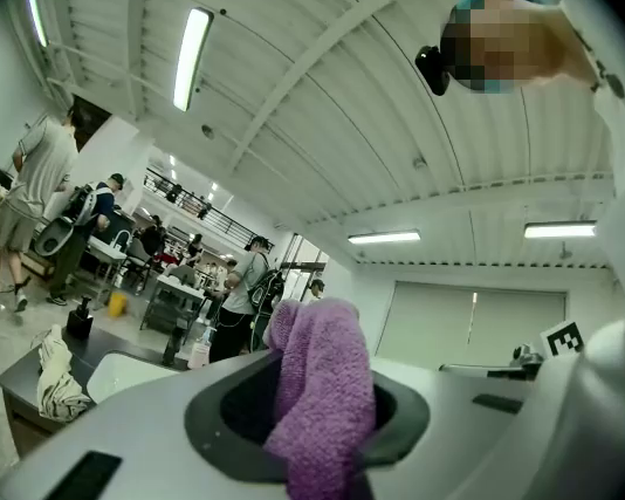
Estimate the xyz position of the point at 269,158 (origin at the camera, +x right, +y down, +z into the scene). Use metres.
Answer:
(-0.591, -1.317, 2.353)

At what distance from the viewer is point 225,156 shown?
8.341 feet

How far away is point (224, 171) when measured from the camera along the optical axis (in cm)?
270.9

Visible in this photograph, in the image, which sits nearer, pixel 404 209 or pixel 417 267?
pixel 404 209

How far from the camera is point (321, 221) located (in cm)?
351.6

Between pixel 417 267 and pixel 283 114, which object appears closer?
pixel 283 114

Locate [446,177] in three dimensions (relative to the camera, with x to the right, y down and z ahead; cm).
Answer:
(143.9, -79.1, 161.7)

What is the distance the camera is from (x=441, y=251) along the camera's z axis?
2.831 m

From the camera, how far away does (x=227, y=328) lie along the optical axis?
1382mm

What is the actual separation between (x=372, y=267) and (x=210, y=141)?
14.290 feet

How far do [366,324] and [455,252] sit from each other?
7.847 feet

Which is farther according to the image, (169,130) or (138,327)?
(169,130)

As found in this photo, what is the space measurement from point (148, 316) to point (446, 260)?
5.182 m

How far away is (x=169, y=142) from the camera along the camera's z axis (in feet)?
7.029

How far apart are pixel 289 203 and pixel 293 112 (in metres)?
1.815

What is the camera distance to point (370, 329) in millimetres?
3698

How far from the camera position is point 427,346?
2.834 metres

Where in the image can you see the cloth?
(324,411)
